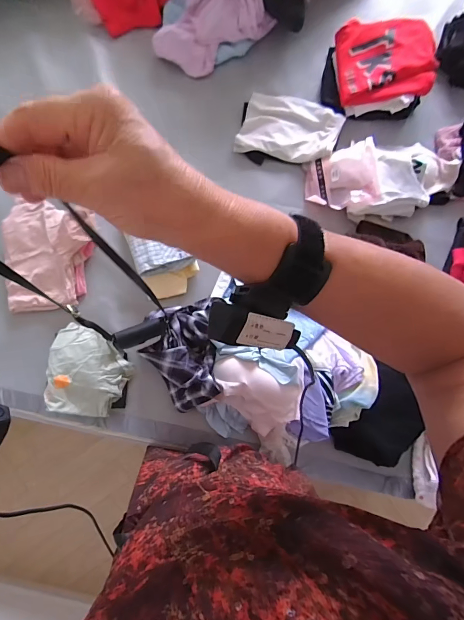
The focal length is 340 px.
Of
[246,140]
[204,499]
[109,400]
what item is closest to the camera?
[204,499]

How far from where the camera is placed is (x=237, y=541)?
0.852ft

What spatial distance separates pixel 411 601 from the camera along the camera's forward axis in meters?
0.171

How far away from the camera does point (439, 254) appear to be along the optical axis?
100.9cm

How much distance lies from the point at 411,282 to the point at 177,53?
1081 mm

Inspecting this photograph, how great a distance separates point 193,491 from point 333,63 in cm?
114.5

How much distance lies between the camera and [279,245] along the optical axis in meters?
0.224

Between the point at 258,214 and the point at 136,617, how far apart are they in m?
0.289

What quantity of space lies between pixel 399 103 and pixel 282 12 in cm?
39.3

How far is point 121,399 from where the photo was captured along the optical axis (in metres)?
0.853

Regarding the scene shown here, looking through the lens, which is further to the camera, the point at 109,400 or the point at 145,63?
the point at 145,63

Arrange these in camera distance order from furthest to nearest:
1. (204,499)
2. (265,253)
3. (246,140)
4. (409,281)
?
1. (246,140)
2. (204,499)
3. (409,281)
4. (265,253)

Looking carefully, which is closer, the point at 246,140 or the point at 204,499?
the point at 204,499

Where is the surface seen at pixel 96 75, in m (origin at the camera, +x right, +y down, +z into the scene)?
(-0.395, -0.637, 1.025)

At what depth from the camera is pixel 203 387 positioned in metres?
0.785

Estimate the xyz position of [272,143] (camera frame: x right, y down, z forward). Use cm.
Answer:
(9.1, -42.2, 100.7)

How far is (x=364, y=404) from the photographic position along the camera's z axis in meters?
0.767

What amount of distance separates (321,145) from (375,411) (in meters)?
0.701

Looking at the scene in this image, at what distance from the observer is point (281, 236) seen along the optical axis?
0.735ft

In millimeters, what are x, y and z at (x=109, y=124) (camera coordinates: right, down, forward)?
(-67, -93, 187)

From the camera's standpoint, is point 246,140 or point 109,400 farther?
point 246,140

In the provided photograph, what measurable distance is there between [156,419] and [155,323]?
0.341m

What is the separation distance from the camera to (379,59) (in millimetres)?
1036
